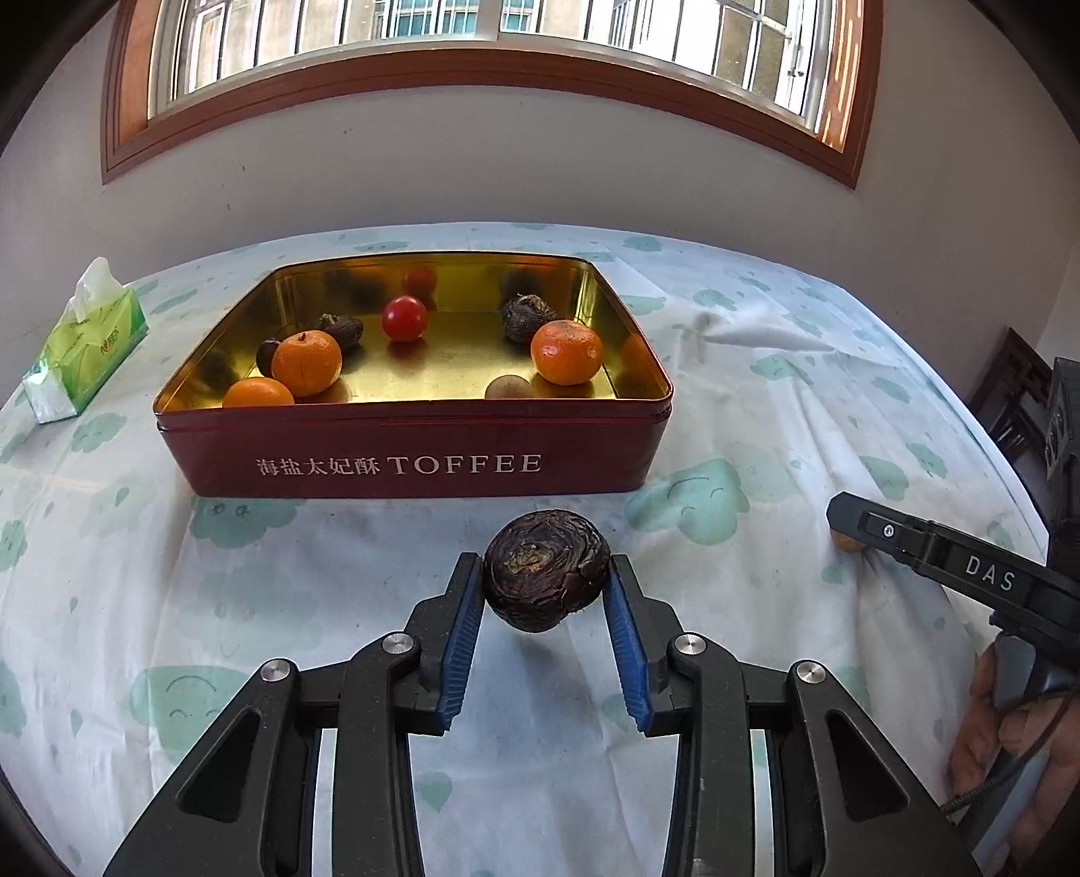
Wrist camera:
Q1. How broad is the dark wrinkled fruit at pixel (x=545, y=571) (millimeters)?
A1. 37 millimeters

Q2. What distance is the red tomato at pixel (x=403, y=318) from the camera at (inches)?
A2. 9.5 inches

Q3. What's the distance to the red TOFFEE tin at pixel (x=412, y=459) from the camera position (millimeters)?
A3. 155 millimeters

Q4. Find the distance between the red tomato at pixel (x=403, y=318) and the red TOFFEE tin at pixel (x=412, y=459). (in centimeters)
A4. 13.0 centimeters

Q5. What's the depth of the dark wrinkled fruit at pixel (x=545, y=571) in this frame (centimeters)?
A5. 10.8 centimeters

